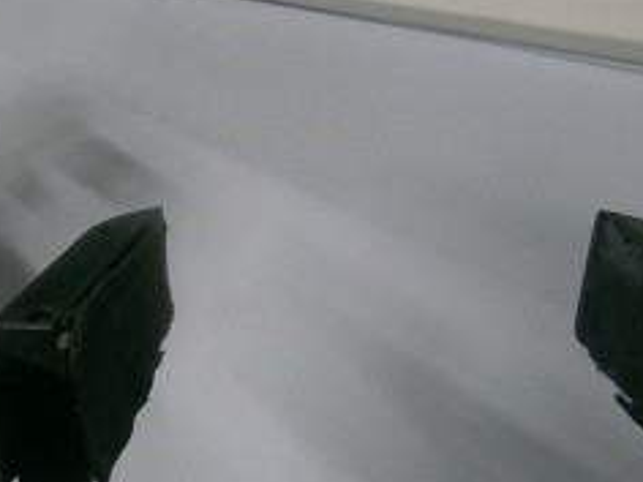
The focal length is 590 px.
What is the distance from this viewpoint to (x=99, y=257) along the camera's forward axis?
3.18 inches

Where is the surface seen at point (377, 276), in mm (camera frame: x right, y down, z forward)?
(18, 11, 191)

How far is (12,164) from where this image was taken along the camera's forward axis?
319mm

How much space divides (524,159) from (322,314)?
0.269 feet

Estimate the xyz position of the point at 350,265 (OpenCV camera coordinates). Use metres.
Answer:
(0.009, 0.008, 0.198)

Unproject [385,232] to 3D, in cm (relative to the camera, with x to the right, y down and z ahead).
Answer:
(2.1, -0.3, 19.8)

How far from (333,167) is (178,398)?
9.9 cm

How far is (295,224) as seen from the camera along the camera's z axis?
0.216m

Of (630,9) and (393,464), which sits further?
(630,9)

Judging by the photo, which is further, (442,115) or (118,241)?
(442,115)

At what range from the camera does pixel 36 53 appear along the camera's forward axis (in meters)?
0.379

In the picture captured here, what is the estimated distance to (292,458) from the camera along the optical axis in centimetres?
17.2

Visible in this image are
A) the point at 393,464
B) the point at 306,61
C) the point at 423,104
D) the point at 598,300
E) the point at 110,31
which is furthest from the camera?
the point at 110,31

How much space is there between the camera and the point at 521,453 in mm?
149

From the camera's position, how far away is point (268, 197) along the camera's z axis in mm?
228

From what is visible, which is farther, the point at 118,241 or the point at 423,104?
the point at 423,104

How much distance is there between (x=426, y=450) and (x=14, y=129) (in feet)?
0.980

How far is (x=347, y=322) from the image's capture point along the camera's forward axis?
0.187 m

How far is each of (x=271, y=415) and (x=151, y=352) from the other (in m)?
0.098

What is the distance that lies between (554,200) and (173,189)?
154 millimetres

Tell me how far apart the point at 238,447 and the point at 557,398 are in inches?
3.64

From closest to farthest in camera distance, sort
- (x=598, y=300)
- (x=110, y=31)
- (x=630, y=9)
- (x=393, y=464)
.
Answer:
1. (x=598, y=300)
2. (x=393, y=464)
3. (x=630, y=9)
4. (x=110, y=31)

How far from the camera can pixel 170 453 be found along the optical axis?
7.45 inches
